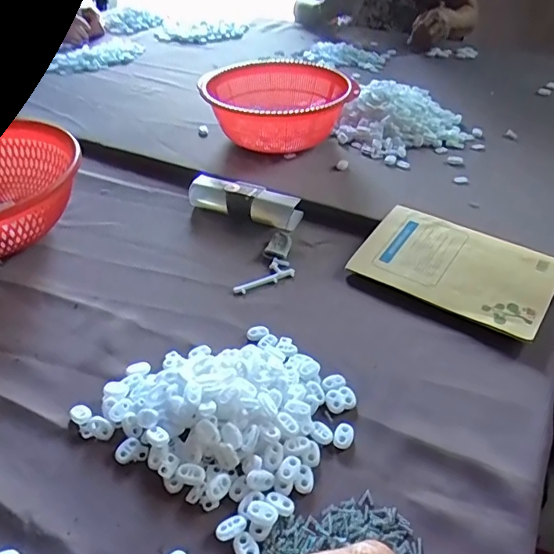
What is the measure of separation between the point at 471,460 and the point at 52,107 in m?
0.972

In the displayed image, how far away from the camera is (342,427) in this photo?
42.9 cm

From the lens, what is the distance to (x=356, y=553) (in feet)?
0.913

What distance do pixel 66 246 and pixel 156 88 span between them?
570 millimetres

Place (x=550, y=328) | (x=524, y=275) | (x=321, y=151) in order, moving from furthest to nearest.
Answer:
1. (x=321, y=151)
2. (x=524, y=275)
3. (x=550, y=328)

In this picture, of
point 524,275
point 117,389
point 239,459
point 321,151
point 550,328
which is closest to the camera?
point 239,459

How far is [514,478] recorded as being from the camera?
0.398m

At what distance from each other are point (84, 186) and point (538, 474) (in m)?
0.688

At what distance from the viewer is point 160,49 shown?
1332 millimetres

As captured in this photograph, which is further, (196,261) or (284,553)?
(196,261)

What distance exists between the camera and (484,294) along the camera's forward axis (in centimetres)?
54.5

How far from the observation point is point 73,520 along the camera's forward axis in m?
0.376

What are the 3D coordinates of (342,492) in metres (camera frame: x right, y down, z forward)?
(0.050, 0.166, 0.391)

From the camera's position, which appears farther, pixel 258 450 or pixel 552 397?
pixel 552 397

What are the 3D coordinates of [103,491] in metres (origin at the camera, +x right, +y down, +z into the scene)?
(-0.134, 0.166, 0.393)

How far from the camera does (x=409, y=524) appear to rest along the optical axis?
0.371m

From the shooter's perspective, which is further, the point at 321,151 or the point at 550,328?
the point at 321,151

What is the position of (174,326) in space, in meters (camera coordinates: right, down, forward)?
(-0.108, 0.052, 0.534)

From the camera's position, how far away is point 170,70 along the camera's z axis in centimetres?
117.3

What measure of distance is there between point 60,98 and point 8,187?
1.343 feet

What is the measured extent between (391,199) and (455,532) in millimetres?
512

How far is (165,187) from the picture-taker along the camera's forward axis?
2.523 feet

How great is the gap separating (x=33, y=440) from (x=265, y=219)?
0.380 m
